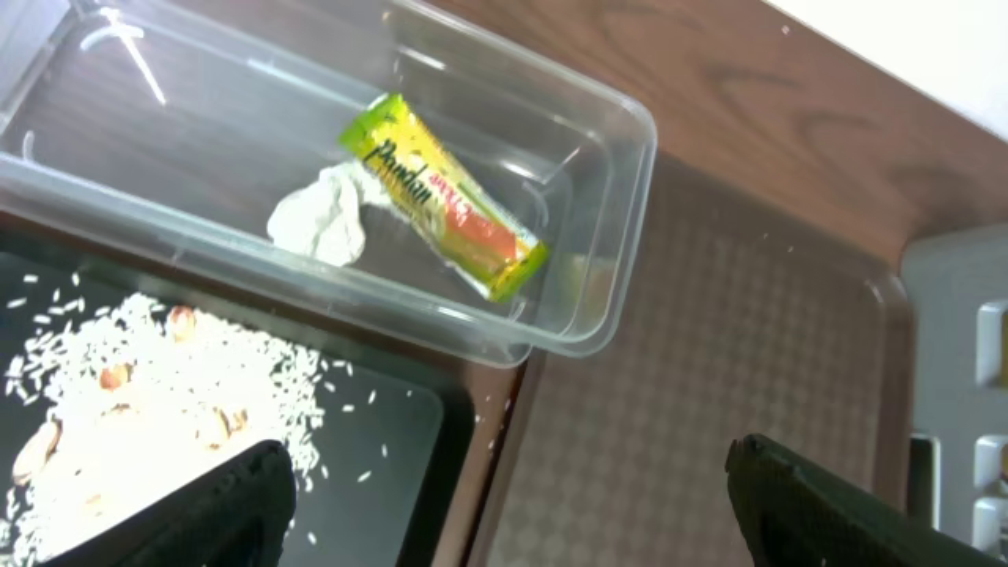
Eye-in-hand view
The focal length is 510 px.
**what move in the camera's directions, left/right, up/down and forward/back, gets the black tray at (x=375, y=518) to where the green-and-yellow wrapper at (x=474, y=233) is? In cm, please. Use signs: + is right and down and forward. Answer in JSON.**
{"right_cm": 5.3, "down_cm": -16.0, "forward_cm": 3.2}

**Based on the photo, is the green-and-yellow wrapper too wide to grip with fingers that open to 3 centimeters? Answer in JSON.**
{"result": true}

